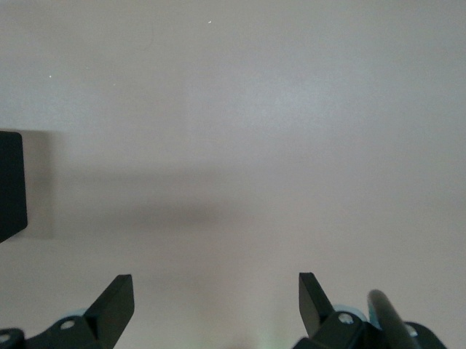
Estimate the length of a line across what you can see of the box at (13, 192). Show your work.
Real size ≈ 22.1 cm
Opposite edges: (13, 131), (13, 235)
Size in pixels = 235 - 131 = 104 px
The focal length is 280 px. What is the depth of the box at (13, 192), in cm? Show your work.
Distance from the camera = focal length · real size / size in pixels = 280 · 22.1 / 104 = 59.5 cm
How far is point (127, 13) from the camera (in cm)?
57.7
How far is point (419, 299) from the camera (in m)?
0.668
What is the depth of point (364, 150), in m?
0.613
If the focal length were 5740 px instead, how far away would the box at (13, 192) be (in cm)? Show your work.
Distance from the camera = focal length · real size / size in pixels = 5740 · 22.1 / 104 = 1219.8 cm
